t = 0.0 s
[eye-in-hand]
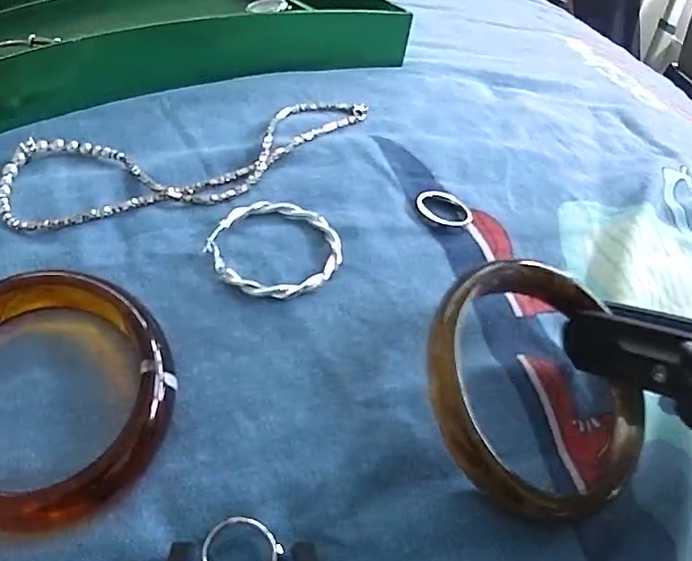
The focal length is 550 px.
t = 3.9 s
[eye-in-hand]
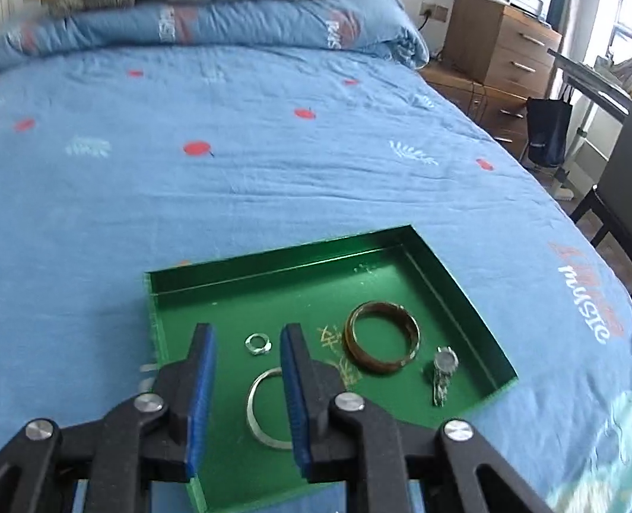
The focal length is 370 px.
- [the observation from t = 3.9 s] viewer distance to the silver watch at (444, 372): 12.2 inches
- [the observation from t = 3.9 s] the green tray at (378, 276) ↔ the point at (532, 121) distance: 65.8 inches
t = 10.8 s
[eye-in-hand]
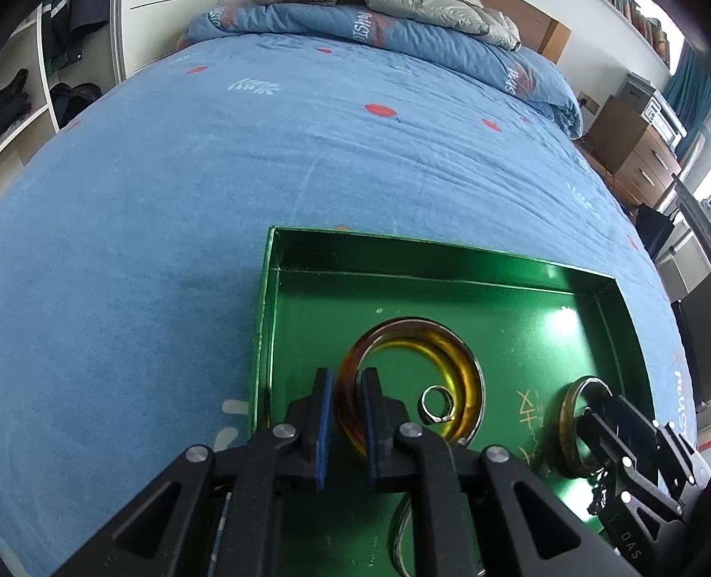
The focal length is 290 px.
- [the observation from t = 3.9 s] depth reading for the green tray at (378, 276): 15.7 inches
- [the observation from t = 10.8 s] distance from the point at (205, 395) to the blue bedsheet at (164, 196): 6.1 inches
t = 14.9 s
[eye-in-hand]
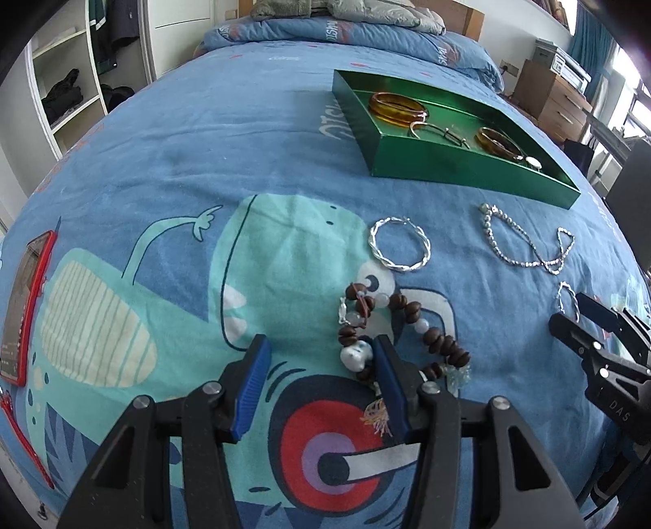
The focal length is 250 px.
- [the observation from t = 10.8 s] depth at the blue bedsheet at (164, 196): 6.8 inches
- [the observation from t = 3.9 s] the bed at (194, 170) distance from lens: 18.7 inches
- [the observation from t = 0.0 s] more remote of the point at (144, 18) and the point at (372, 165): the point at (144, 18)
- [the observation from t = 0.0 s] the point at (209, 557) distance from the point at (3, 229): 5.1 inches
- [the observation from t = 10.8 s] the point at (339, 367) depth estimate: 5.3 inches
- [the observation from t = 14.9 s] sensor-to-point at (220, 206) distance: 5.8 inches
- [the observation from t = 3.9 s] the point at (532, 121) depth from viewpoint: 59.5 inches
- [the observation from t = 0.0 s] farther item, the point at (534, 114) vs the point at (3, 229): the point at (534, 114)
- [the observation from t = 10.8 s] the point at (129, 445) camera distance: 3.5 inches
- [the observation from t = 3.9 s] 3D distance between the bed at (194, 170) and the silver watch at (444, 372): 15.7 inches
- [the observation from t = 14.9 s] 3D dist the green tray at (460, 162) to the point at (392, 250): 3.9 inches
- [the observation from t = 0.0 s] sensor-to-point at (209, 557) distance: 4.3 inches
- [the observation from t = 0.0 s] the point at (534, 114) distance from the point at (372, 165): 5.6 inches
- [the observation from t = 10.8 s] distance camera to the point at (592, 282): 7.6 inches
